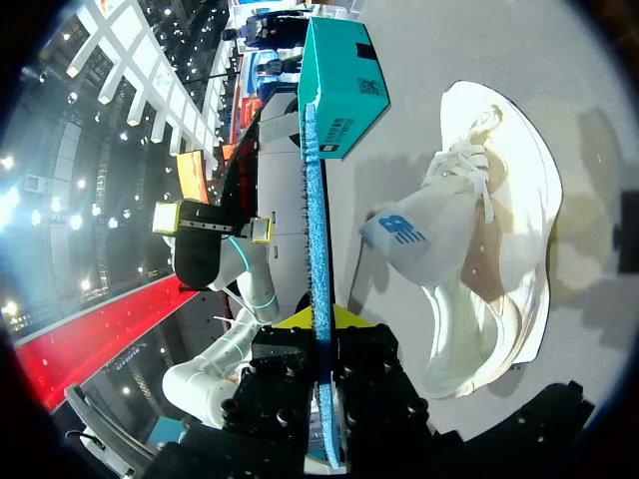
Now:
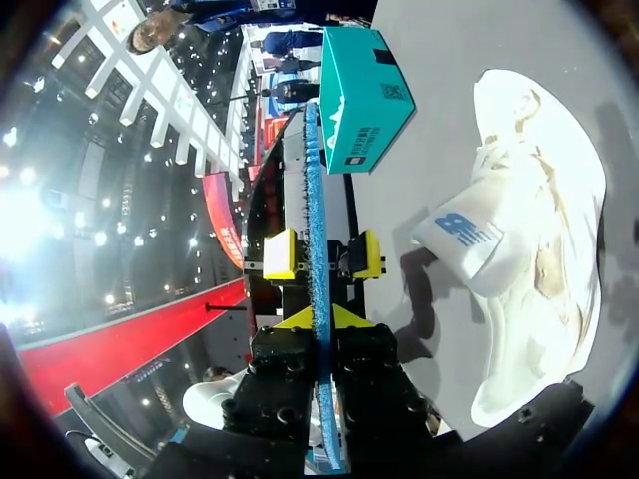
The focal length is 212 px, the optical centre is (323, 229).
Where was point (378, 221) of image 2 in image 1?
[348, 206]
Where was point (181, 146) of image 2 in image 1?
[157, 124]
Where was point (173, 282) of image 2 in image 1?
[146, 264]
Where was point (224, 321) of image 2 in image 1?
[197, 303]
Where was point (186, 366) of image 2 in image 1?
[162, 350]
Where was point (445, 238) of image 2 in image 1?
[384, 235]
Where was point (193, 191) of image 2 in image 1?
[167, 170]
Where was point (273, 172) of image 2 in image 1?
[247, 151]
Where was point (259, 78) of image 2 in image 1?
[240, 56]
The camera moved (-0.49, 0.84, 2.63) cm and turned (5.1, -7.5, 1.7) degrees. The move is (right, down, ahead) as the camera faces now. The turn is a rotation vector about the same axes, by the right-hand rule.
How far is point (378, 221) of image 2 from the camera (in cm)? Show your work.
In image 1: (348, 206)
Lens distortion: small
Corrected for the turn = (348, 206) rotated by (-5.1, 7.5, -1.7) degrees = (376, 223)
Disparity in x = 376 - 378 = -2 px, too small to triangulate
Depth ≈ 65.3 cm
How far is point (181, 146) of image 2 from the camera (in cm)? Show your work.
In image 1: (157, 124)
Lens distortion: too large to triangulate
Depth ≈ 462.7 cm
